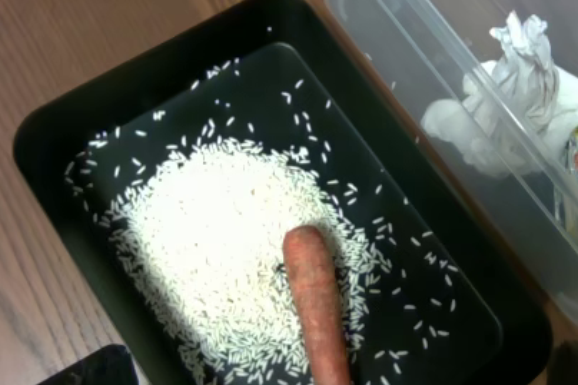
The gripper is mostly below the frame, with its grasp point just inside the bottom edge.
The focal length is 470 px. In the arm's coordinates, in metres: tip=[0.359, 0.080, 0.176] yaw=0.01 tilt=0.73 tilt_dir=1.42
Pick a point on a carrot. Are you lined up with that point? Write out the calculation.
Carrot: at (308, 258)
Spot straight below the gripper: (290, 343)
Error right in the image ~ 0.007 m
Error up in the image ~ 0.046 m
Image right, in the arm's axes = (cos(yaw), sin(yaw)) = (cos(0.01), sin(0.01)) = (1.000, 0.010)
Image up, in the arm's axes = (-sin(yaw), cos(yaw)) = (-0.010, 1.000)
Move = error right * image right + error up * image up = 0.007 * (1.000, 0.010) + 0.046 * (-0.010, 1.000) = (0.007, 0.046) m
Goal = tip + move = (0.359, 0.080) + (0.007, 0.046) = (0.366, 0.126) m
Length of the move = sqrt(0.007**2 + 0.046**2) = 0.047 m
Lined up (within 0.02 m)? 0.047 >= 0.02, so no
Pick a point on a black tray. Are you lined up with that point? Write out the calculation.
Black tray: at (464, 375)
Spot straight below the gripper: (290, 343)
Error right in the image ~ 0.104 m
Error up in the image ~ -0.018 m
Image right, in the arm's axes = (cos(yaw), sin(yaw)) = (cos(0.01), sin(0.01)) = (1.000, 0.010)
Image up, in the arm's axes = (-sin(yaw), cos(yaw)) = (-0.010, 1.000)
Move = error right * image right + error up * image up = 0.104 * (1.000, 0.010) + (-0.018) * (-0.010, 1.000) = (0.104, -0.017) m
Goal = tip + move = (0.359, 0.080) + (0.104, -0.017) = (0.463, 0.063) m
Length of the move = sqrt(0.104**2 + (-0.017)**2) = 0.105 m
Lined up (within 0.02 m)? 0.105 >= 0.02, so no
